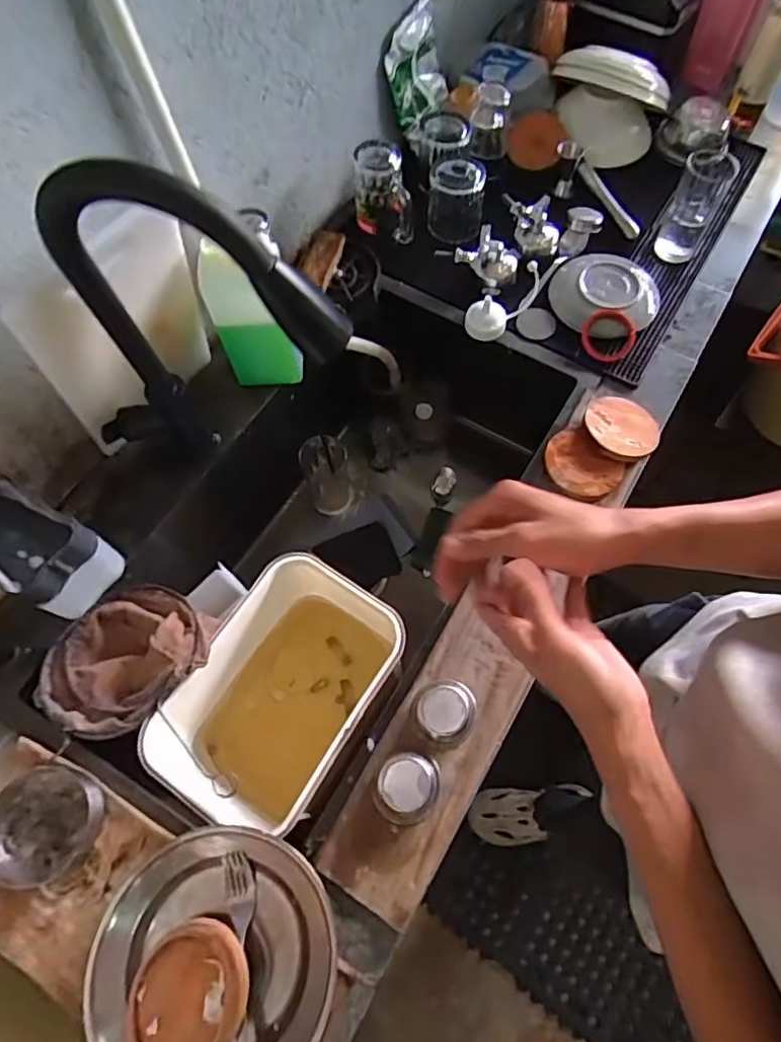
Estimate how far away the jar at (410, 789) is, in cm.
57.4
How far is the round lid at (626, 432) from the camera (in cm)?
76.0
